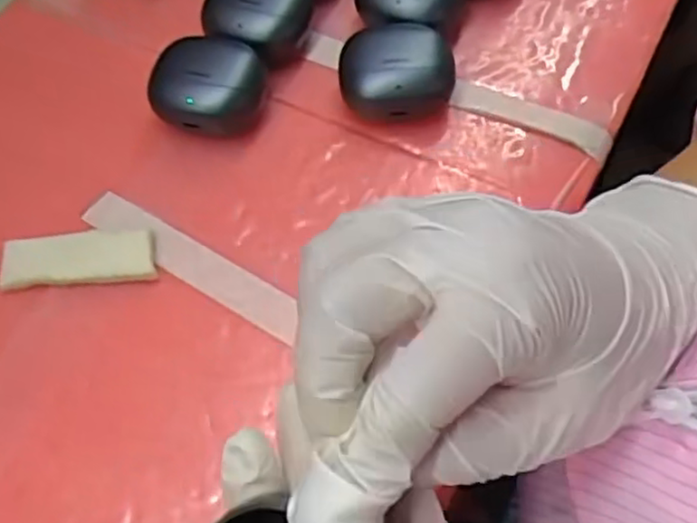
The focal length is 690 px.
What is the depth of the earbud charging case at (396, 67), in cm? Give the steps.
Endpoints: (338, 73), (455, 73)
Physical size ≈ 5.9 cm
Size in pixels = 455 − 338 = 117 px
Distance from the camera = focal length × physical size / size in pixels = 690 × 5.9 / 117 = 34.8 cm
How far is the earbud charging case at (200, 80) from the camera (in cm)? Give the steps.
Endpoints: (147, 85), (267, 85)
Physical size ≈ 6.0 cm
Size in pixels = 267 − 147 = 120 px
Distance from the camera = focal length × physical size / size in pixels = 690 × 6.0 / 120 = 34.5 cm
